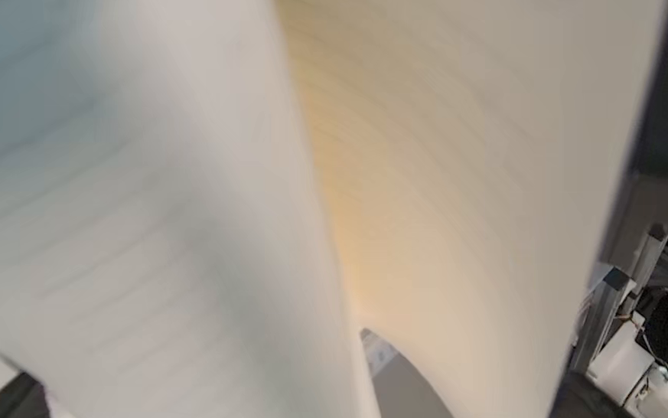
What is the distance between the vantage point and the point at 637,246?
123 millimetres

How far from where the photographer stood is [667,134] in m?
0.103

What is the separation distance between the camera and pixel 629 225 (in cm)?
11.7

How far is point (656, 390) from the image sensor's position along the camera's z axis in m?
1.061

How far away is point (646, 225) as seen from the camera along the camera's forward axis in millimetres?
117
